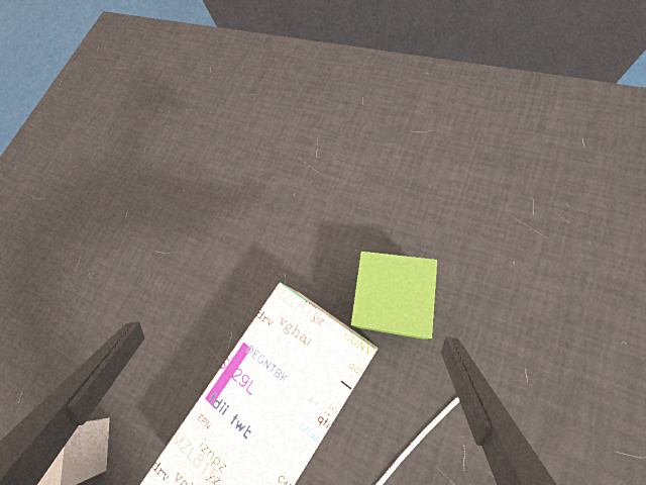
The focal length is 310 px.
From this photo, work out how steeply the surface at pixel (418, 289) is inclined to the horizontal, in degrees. 0 degrees.
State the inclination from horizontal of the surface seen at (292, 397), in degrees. 0 degrees.
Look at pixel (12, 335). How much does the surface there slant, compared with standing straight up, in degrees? 90 degrees.
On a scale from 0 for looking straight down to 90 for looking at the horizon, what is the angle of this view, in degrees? 21 degrees.
